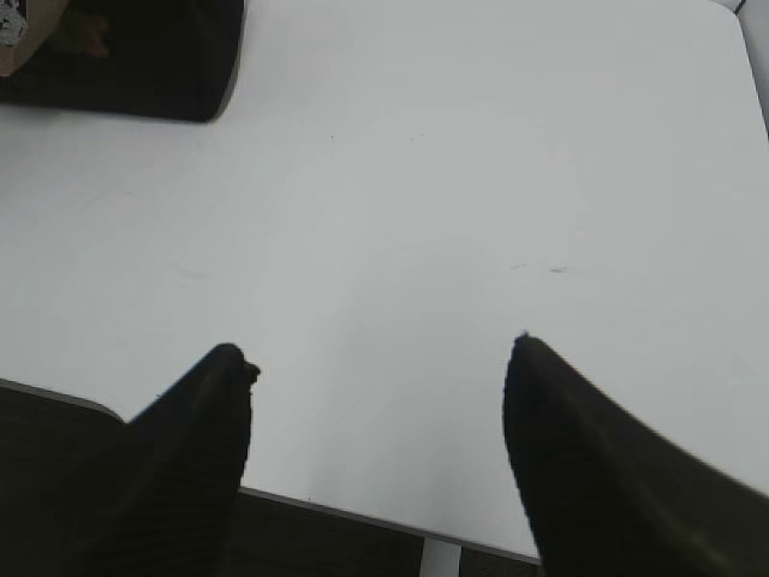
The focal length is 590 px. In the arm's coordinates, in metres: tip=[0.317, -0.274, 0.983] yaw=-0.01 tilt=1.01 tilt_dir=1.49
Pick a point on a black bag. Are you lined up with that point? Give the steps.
Black bag: at (133, 61)
Going straight down, the gripper lands at: (329, 548)
Offset right in the image ≈ -0.145 m
Offset up in the image ≈ 0.295 m
Image right, in the arm's axes = (cos(yaw), sin(yaw)) = (cos(-0.01), sin(-0.01)) = (1.000, -0.010)
Image up, in the arm's axes = (-sin(yaw), cos(yaw)) = (0.010, 1.000)
Move = offset right × image right + offset up × image up = -0.145 × (1.000, -0.010) + 0.295 × (0.010, 1.000) = (-0.142, 0.296) m
Target = tip + move = (0.317, -0.274) + (-0.142, 0.296) = (0.175, 0.022) m
Distance to move = √((-0.142)² + 0.296²) = 0.328 m
Lined up (within 0.02 m)? 0.328 ≥ 0.02, so no
